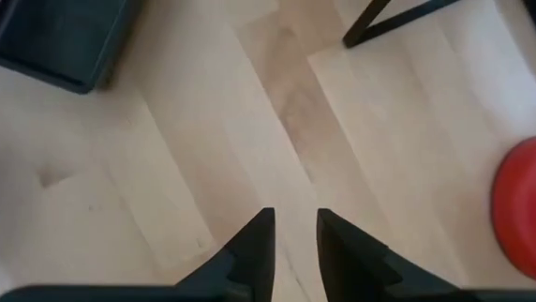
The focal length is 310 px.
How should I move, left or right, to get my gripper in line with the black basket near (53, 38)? left
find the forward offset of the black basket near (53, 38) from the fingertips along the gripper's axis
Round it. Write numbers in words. sixteen centimetres
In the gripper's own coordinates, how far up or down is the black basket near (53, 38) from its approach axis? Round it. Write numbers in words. up: seven centimetres
